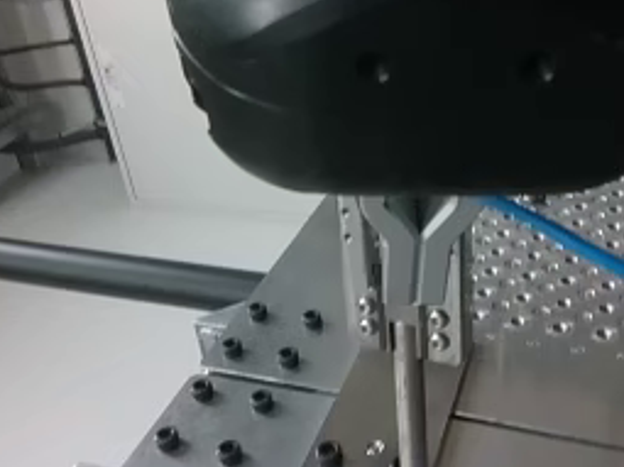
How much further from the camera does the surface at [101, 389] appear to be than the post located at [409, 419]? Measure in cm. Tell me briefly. 121.1 centimeters more distance.
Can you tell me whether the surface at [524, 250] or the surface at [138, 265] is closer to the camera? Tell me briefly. Going with the surface at [524, 250].
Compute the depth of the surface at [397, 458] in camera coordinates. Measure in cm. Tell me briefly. It's 29.2 centimeters away.
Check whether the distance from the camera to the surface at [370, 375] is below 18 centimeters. No.
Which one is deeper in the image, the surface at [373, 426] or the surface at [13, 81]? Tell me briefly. Probably the surface at [13, 81].
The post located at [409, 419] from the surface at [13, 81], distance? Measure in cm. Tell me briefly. Roughly 216.1 centimeters in a straight line.
